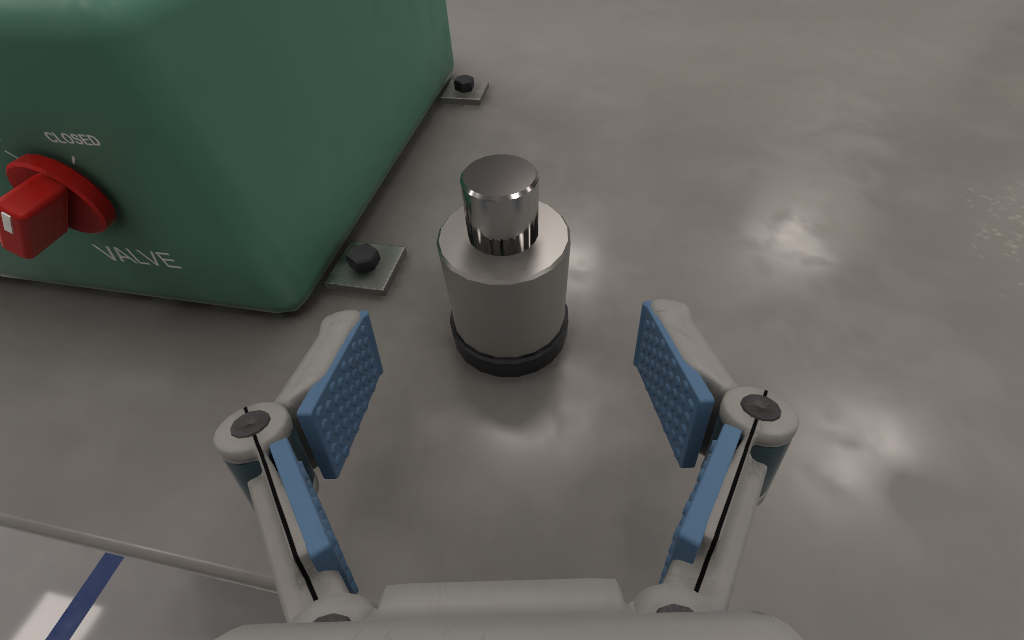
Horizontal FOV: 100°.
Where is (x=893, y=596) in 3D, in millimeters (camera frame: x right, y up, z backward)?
(114, -83, -129)

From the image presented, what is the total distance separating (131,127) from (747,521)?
192 mm

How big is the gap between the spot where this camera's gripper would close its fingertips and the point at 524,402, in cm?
4.6

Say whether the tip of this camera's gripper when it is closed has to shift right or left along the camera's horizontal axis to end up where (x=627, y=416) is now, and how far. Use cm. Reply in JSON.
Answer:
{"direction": "right", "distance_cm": 4.7}

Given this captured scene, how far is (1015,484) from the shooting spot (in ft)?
0.485

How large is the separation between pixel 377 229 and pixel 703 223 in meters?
0.182

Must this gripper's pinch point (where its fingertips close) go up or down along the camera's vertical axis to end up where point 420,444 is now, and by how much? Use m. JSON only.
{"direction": "down", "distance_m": 0.039}

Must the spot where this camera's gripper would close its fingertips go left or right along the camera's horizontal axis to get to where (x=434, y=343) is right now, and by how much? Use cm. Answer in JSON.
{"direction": "left", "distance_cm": 3.3}

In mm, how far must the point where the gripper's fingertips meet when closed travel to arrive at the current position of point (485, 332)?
28

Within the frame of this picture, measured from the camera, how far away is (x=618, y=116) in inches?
12.45

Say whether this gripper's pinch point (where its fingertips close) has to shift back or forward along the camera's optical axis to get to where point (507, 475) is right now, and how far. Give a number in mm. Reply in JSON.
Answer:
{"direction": "forward", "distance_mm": 20}

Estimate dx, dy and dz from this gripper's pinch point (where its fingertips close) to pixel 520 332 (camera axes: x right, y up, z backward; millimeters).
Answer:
(5, 3, -25)

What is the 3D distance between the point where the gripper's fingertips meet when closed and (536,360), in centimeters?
4.2

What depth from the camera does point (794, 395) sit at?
0.172 metres

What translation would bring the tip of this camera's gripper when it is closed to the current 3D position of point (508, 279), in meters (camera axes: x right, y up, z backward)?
(0.001, 0.021, -0.004)

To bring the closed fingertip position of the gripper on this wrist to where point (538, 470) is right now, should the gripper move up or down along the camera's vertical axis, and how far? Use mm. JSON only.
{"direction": "down", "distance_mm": 47}

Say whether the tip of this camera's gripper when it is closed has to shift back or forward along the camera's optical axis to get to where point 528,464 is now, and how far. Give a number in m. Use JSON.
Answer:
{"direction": "forward", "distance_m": 0.022}

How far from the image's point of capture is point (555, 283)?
0.151 metres

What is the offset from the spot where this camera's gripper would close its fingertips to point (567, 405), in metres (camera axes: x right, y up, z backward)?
(0.024, -0.026, -0.037)

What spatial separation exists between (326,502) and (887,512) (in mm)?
191
